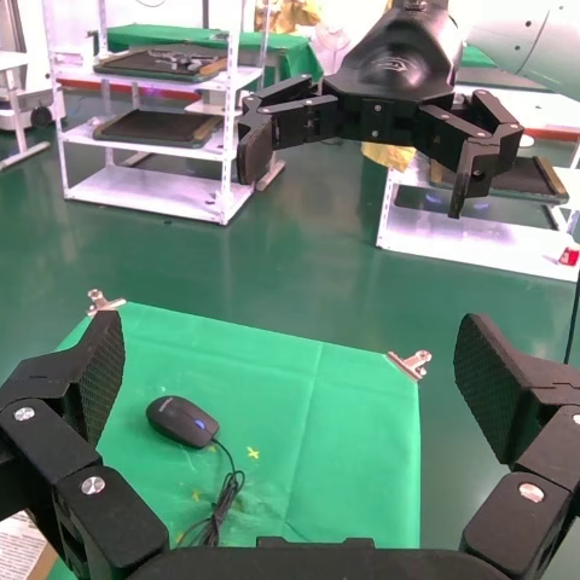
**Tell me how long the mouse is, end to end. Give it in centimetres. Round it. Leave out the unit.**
10

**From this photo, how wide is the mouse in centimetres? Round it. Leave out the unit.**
5

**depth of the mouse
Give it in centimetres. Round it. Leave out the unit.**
69

